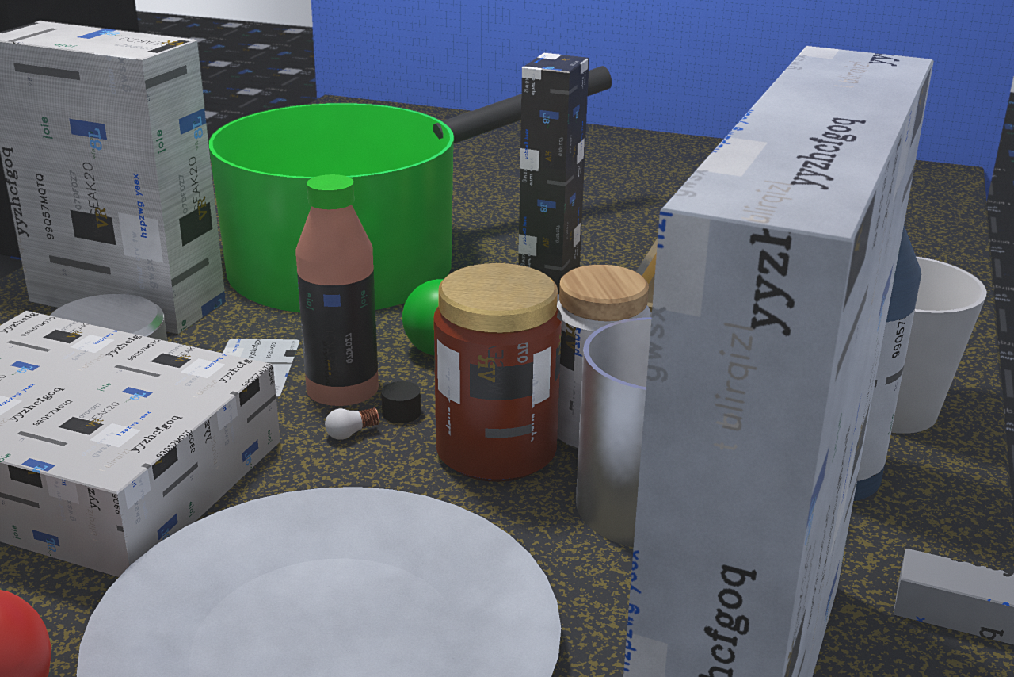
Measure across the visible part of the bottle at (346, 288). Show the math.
Actual size ≈ 5.0 cm
Opposite edges: (298, 292), (374, 287)
Apparent size = √((374 - 298)² + (292 - 287)²) = 76 px
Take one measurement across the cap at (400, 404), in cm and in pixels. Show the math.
Actual size ≈ 2.9 cm
Opposite edges: (400, 381), (400, 422)
Apparent size = 422 - 381 = 41 px
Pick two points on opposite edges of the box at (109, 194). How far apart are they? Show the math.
Actual size ≈ 19.9 cm
Opposite edges: (91, 27), (120, 293)
Apparent size = √((120 - 91)² + (293 - 27)²) = 268 px
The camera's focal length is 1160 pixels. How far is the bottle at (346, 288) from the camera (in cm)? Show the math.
Depth = focal length × actual size / apparent size = 1160 × 5.0 / 76 = 76.3 cm
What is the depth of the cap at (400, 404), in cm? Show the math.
Depth = focal length × actual size / apparent size = 1160 × 2.9 / 41 = 82.0 cm
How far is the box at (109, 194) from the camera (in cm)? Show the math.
Depth = focal length × actual size / apparent size = 1160 × 19.9 / 268 = 86.1 cm
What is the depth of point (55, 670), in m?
0.574
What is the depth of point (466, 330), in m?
0.678
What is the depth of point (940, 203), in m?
1.168
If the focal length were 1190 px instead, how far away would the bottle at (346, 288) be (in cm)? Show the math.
Depth = focal length × actual size / apparent size = 1190 × 5.0 / 76 = 78.3 cm
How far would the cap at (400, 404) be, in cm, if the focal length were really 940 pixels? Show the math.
Depth = focal length × actual size / apparent size = 940 × 2.9 / 41 = 66.5 cm
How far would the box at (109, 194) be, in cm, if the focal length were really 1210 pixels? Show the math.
Depth = focal length × actual size / apparent size = 1210 × 19.9 / 268 = 89.8 cm
